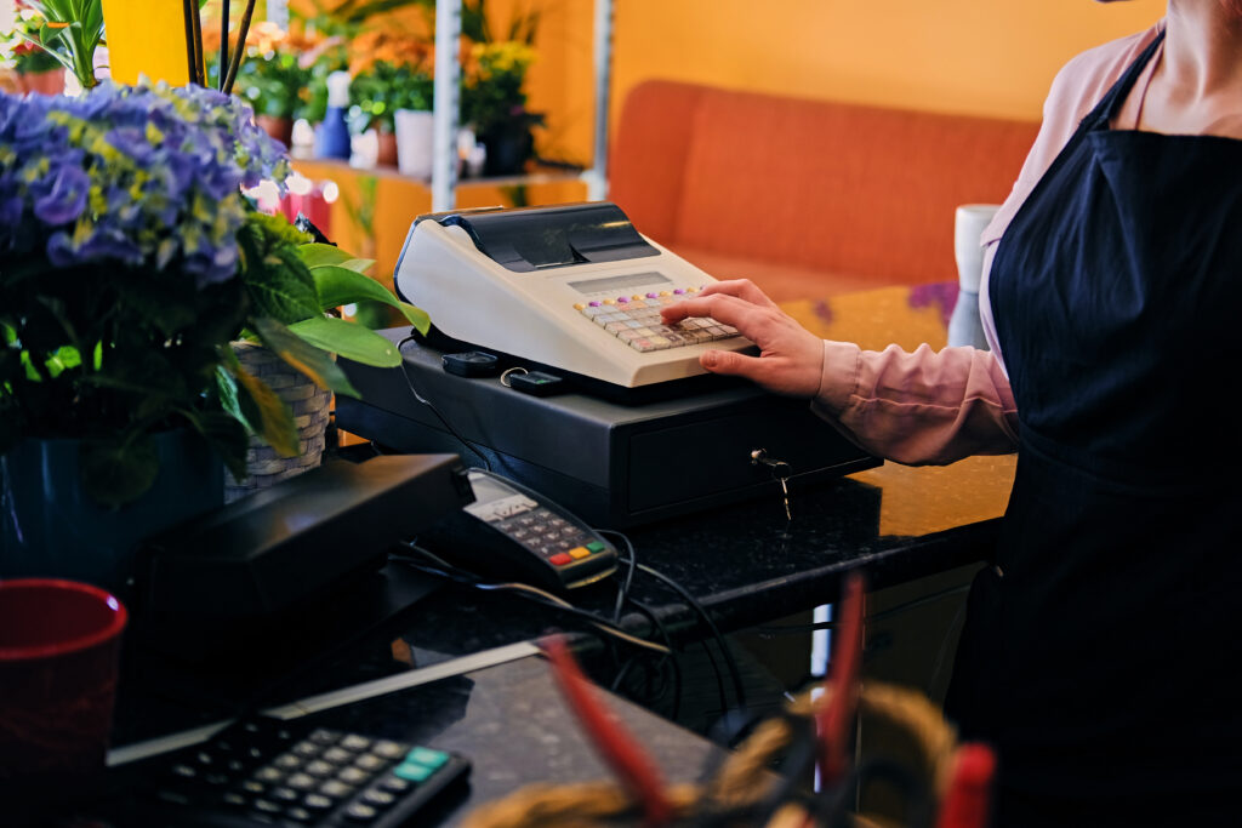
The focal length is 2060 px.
[request] what depth is the wicker basket planter at
Roughly is fine. Write numbers in words.
[reply] one hundred eighty-six centimetres
[request] what is distance between the brown sofa at column 807, row 186 and the wicker basket planter at column 303, row 416
Roughly is fine. Write numbers in words.
[reply] three hundred twelve centimetres
[request] How far is the brown sofa from me, looking through this camera? Roughly is fine. Write numbers in words.
[reply] four hundred eighty-five centimetres
